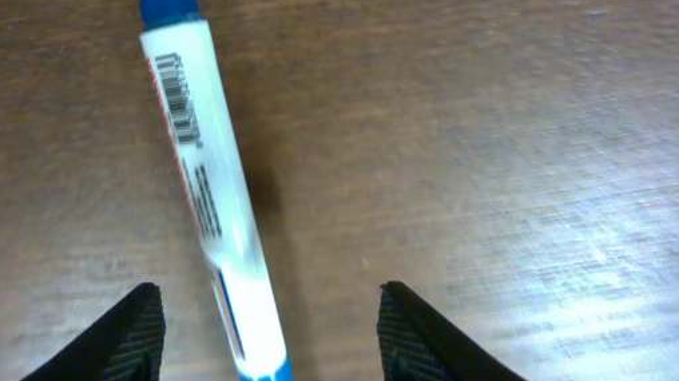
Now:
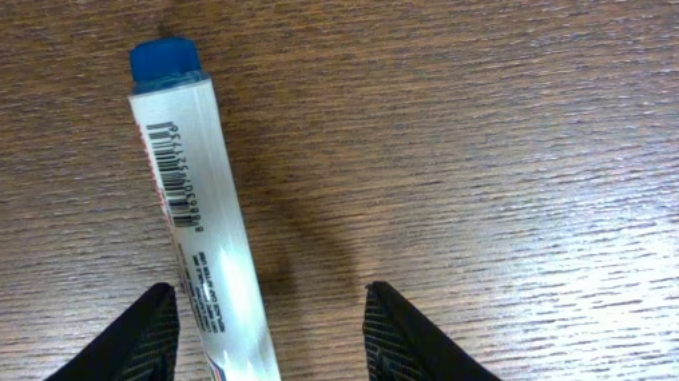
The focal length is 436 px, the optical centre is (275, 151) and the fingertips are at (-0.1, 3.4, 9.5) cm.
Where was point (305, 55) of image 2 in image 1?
[287, 3]
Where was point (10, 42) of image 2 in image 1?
out of view
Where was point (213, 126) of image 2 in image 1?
[210, 59]
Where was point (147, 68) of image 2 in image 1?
[155, 10]
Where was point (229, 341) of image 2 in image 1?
[225, 243]
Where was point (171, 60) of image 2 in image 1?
[175, 4]
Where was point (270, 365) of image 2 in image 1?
[261, 269]
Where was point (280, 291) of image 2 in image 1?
[269, 211]
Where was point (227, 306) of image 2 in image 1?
[224, 215]
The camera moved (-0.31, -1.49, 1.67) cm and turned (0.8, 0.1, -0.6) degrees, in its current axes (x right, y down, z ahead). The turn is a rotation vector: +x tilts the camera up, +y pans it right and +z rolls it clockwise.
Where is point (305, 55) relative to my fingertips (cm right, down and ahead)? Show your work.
In image 1: (287, 3)
Lens distortion: small
Corrected for the turn = (287, 3) rotated by (-0.8, -0.1, 0.6) degrees = (288, 10)
Parallax in y = 10 - 55 = -45 px
Pixels from centre = 10 - 151 = -141 px
Depth = (focal length · move down - pixels from centre · move ahead) / parallax = (436 · (-1.49) - (-141) · 1.67) / (-45) = (-649.64 - (-235.47)) / (-45) = -414.17 / (-45) = 9.2 cm
Right of the camera = (x - centre x) · depth / focal length = (305 - 275) · 9.2 / 436 = 0.6 cm
Down from the camera = (y - centre y) · depth / focal length = (55 - 151) · 9.2 / 436 = -2.0 cm
From the fingertips = (right, down, depth) - fingertips = (0.6, -2.0, 9.2) - (-0.1, 3.4, 9.5) = (0.7, -5.4, -0.3) cm
Would closing now pinch that exact spot? no
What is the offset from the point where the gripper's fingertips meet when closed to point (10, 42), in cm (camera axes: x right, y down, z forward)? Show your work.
In image 1: out of view, so can't triangulate
Depth ≈ 9.2 cm
Right of the camera = (x - centre x) · depth / focal length = (10 - 275) · 9.2 / 436 = -5.6 cm
Down from the camera = (y - centre y) · depth / focal length = (42 - 151) · 9.2 / 436 = -2.3 cm
From the fingertips = (right, down, depth) - fingertips = (-5.6, -2.3, 9.2) - (-0.1, 3.4, 9.5) = (-5.5, -5.7, -0.3) cm
Would closing now pinch that exact spot? no
